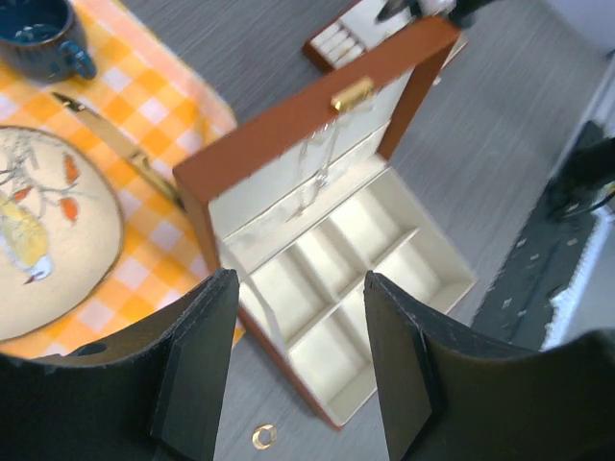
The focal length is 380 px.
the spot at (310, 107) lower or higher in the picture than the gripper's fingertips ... higher
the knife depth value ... 400mm
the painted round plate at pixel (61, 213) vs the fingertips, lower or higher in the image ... higher
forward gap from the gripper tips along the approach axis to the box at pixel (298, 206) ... 173mm
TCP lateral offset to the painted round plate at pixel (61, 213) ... 237mm left
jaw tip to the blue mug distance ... 366mm
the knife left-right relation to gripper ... left
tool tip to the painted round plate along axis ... 168mm
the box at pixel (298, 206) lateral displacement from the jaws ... 5mm left
